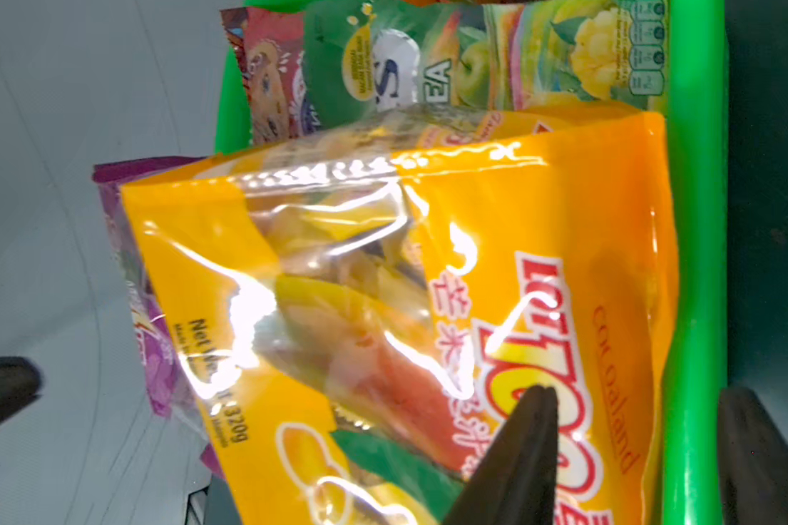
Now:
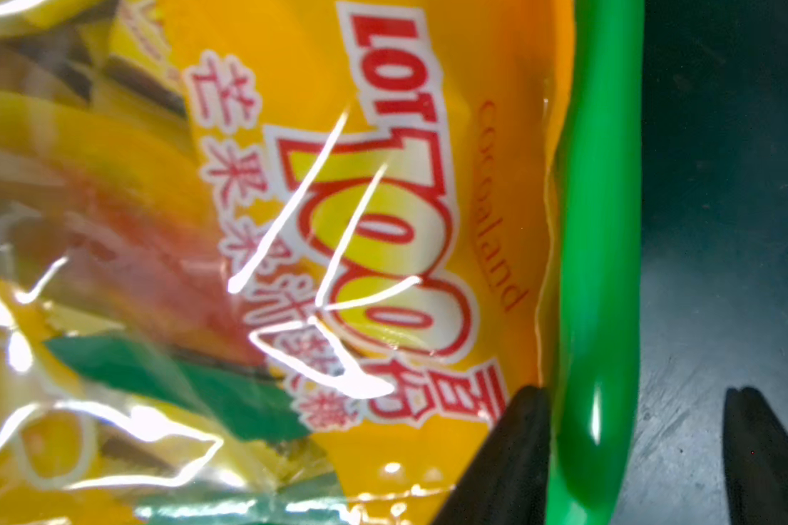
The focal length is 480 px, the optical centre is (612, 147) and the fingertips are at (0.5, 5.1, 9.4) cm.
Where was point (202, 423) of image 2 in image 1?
[409, 500]
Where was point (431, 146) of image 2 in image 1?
[565, 350]
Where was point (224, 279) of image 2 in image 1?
[442, 411]
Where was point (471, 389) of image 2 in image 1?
out of view
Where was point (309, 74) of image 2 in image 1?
[497, 291]
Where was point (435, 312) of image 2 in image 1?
[571, 458]
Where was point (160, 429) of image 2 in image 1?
[387, 502]
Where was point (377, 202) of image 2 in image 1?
[531, 380]
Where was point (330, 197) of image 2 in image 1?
[503, 371]
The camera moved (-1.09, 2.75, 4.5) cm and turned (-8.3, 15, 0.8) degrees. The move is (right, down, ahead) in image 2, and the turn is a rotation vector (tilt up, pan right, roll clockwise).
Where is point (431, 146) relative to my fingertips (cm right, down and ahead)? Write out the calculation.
Match in image 1: (565, 350)
Lens distortion: small, but non-square pixels can throw off triangulation
Depth ≈ 9.2 cm
Right of the camera = (x - centre x) * depth / focal length = (431 - 612) * 9.2 / 480 = -3.5 cm
Down from the camera = (y - centre y) * depth / focal length = (146 - 147) * 9.2 / 480 = 0.0 cm
Offset = (right, down, depth) - fingertips = (-3.5, 0.0, 9.2) - (0.5, 5.1, 9.4) = (-4.0, -5.1, -0.2) cm
If I closed now, would that point be between the fingertips? no
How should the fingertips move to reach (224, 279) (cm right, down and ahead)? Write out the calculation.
Match in image 1: (442, 411)
Lens distortion: small
Without the rotation = (442, 411) rotated by (8.3, -15, -0.8) degrees = (305, 358)
Disparity in x = 305 - 224 = 81 px
Pixels from centre = 305 - 612 = -307 px
Depth = (focal length * move right - pixels from centre * move ahead) / disparity = (480 * (-1.09) - (-307) * 4.5) / 81 = (-523.2 - (-1381.5)) / 81 = 858.3 / 81 = 10.6 cm
Right of the camera ≈ -8.6 cm
Down from the camera ≈ 2.7 cm
Offset = (right, down, depth) - fingertips = (-8.6, 2.7, 10.6) - (0.5, 5.1, 9.4) = (-9.1, -2.4, 1.2) cm
If I closed now, would that point be between the fingertips? no
